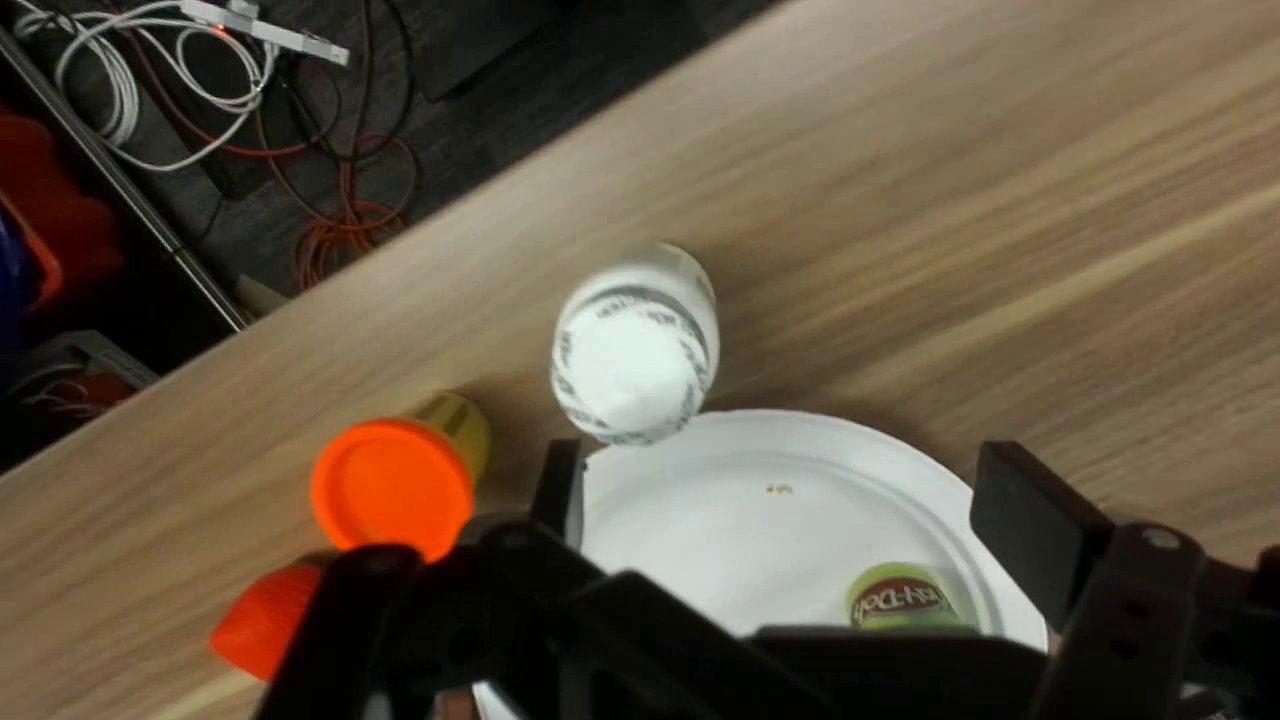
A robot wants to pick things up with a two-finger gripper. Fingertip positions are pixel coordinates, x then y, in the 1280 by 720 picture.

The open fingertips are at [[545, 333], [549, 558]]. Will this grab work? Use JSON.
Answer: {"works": false, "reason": "misses"}

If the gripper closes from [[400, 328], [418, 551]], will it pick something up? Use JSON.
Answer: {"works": true}

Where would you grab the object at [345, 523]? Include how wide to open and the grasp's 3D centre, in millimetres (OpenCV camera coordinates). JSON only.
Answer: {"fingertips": [[315, 448], [533, 453]], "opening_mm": 79, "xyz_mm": [-78, 31, 259]}

